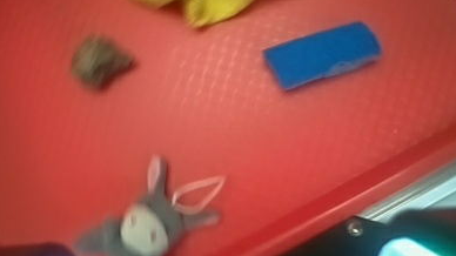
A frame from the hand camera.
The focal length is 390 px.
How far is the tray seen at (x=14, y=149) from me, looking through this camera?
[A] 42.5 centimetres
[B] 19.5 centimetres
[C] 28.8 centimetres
[C] 28.8 centimetres
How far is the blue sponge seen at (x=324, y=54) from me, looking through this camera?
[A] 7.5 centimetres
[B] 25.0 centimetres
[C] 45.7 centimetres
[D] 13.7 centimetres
[B] 25.0 centimetres
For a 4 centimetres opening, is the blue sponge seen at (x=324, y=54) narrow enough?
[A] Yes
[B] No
[A] Yes
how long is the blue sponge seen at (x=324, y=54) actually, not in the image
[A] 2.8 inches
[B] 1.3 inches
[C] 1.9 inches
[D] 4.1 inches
[A] 2.8 inches
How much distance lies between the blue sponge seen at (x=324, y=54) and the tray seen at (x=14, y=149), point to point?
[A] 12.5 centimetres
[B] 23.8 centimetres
[B] 23.8 centimetres
